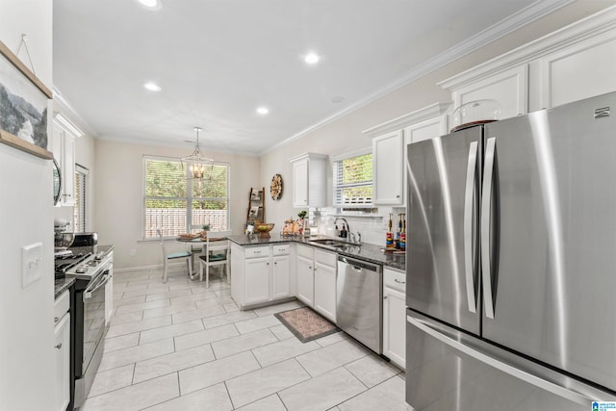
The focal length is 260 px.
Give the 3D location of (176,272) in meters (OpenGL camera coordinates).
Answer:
(-2.78, -1.43, -5.49)

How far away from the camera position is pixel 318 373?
223 cm

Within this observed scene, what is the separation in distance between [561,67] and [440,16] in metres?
0.94

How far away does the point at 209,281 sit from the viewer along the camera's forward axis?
16.1 feet

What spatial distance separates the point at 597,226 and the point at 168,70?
11.6 ft

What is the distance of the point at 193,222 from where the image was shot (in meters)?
6.28

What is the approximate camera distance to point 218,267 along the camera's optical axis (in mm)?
5797

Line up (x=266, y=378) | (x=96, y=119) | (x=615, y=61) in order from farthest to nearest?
(x=96, y=119)
(x=266, y=378)
(x=615, y=61)

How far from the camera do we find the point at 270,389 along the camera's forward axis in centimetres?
204

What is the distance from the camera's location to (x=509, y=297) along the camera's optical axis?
50.4 inches

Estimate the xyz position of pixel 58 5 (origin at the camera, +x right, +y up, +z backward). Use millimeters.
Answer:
(-1811, 1452, -1880)

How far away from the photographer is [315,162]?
4.25 metres

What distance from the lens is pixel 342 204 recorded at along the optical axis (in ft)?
12.8

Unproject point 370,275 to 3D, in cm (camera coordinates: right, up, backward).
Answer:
(59, -67, -248)

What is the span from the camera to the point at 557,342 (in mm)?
1136

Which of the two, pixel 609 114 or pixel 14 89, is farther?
pixel 609 114

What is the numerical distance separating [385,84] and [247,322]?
3.34m

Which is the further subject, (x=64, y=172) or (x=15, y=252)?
(x=64, y=172)

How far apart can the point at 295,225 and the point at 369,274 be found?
2.29 meters

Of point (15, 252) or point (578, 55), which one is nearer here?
point (15, 252)

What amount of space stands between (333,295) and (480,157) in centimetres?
219

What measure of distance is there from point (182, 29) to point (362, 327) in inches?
124

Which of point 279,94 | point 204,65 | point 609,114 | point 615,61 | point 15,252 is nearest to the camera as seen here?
point 15,252
